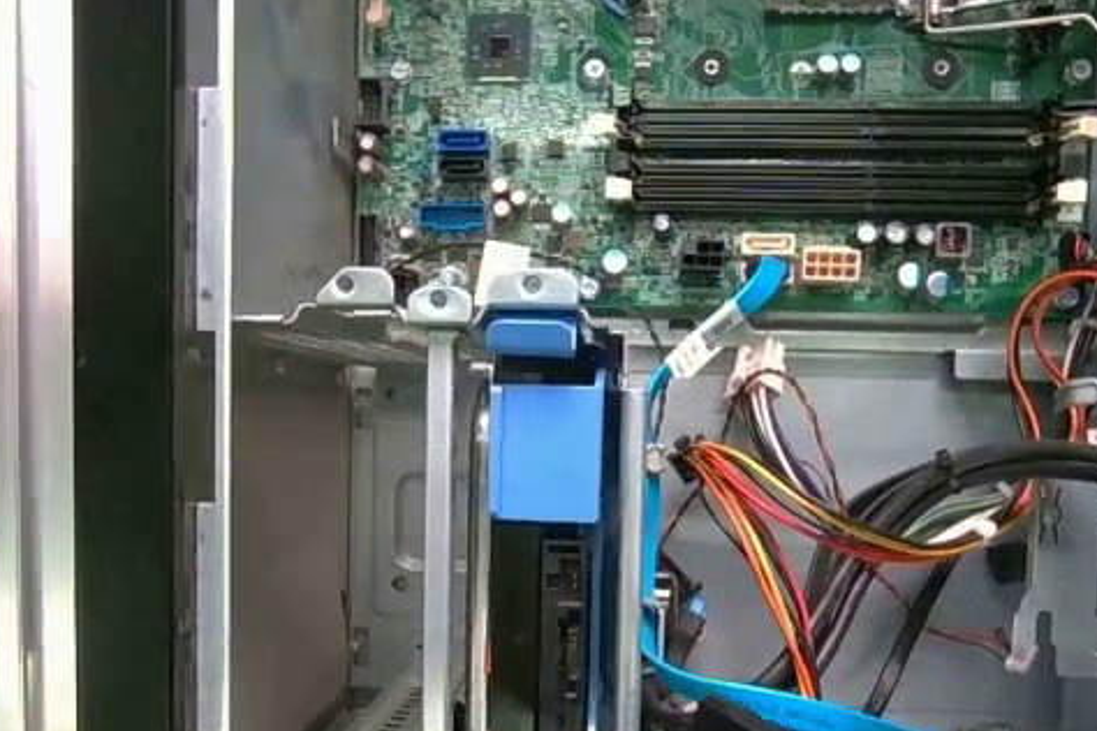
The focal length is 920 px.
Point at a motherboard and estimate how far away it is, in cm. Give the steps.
Location: (646, 100)
Edges: (360, 108), (1093, 113)
Span in pixels = sqrt((1093 - 360)**2 + (113 - 108)**2) = 733 px
Actual span ~ 23.5 cm
Distance = focal length * actual span / span in pixels = 920 * 23.5 / 733 = 29.5 cm
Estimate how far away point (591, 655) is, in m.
0.183
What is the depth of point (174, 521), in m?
0.167
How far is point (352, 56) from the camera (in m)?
0.310
